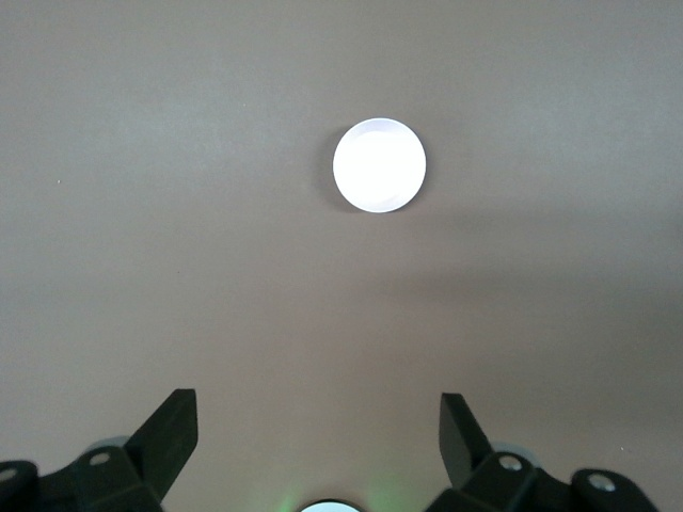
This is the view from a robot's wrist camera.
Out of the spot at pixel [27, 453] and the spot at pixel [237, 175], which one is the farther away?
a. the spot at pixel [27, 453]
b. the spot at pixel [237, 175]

a.

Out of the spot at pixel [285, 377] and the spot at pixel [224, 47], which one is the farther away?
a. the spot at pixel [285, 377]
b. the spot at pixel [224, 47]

a.

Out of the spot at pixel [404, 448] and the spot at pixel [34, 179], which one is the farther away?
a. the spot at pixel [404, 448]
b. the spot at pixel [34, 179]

a.

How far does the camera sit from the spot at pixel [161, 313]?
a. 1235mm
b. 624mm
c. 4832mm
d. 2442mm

b.

